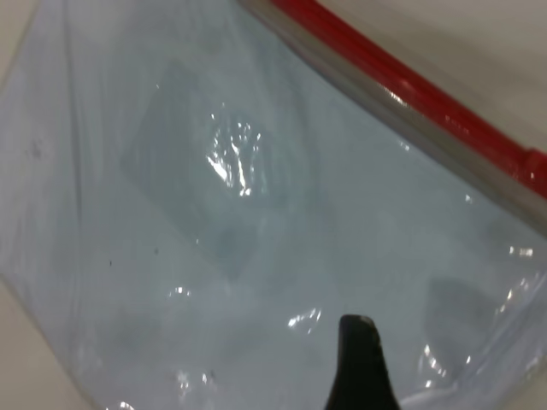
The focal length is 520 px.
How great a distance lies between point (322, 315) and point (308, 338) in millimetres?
13

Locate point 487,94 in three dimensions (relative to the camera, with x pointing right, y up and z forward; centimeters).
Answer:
(7.9, 4.1, 18.9)

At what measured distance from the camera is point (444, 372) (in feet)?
0.64

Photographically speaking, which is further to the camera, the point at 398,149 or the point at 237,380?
the point at 237,380

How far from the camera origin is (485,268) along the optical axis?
0.19 meters

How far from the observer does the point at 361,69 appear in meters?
0.21

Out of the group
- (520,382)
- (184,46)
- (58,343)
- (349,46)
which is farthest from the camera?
(58,343)

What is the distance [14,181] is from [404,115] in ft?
0.83

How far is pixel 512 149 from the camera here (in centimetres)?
18.1

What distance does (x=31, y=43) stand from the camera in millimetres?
323

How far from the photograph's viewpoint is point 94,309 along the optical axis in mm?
295

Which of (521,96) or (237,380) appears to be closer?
(521,96)

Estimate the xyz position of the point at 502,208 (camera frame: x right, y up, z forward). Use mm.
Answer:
(83, 0, 186)

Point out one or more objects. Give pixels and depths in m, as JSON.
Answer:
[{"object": "small red slider", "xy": [537, 165], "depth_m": 0.175}]

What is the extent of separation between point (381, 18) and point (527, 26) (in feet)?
0.18

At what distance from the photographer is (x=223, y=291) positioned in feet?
0.81

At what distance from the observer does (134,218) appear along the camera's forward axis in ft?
0.91

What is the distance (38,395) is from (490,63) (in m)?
0.31
